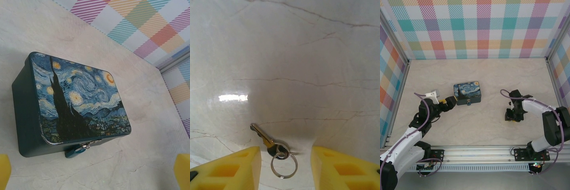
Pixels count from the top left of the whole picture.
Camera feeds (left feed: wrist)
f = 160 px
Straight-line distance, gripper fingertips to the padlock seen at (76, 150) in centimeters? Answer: 16 centimetres
